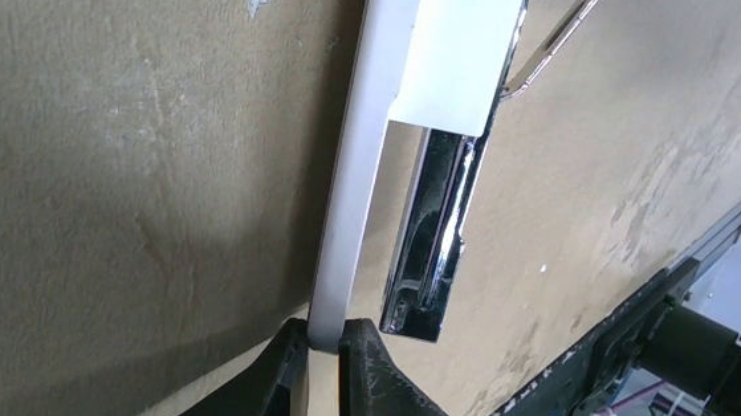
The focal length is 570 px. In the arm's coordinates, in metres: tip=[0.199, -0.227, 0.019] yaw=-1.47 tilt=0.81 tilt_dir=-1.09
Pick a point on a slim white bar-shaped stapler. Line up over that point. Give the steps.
Slim white bar-shaped stapler: pixel (363, 137)
Where the gripper would land: (302, 307)
Gap right in the picture ≈ 0.001 m
Gap up in the picture ≈ 0.056 m
Picture right, in the arm's axes = (cos(yaw), sin(yaw)) = (cos(-1.47), sin(-1.47)) = (0.101, -0.995)
Picture up, in the arm's axes = (-sin(yaw), cos(yaw)) = (0.995, 0.101)
Move = gap right × picture right + gap up × picture up = 0.001 × (0.101, -0.995) + 0.056 × (0.995, 0.101) = (0.056, 0.005) m
Goal = tip + move = (0.199, -0.227) + (0.056, 0.005) = (0.255, -0.222) m
Length of the move = √(0.056² + 0.005²) = 0.056 m
Lined up before the move (within 0.02 m)? 0.056 ≥ 0.02, so no
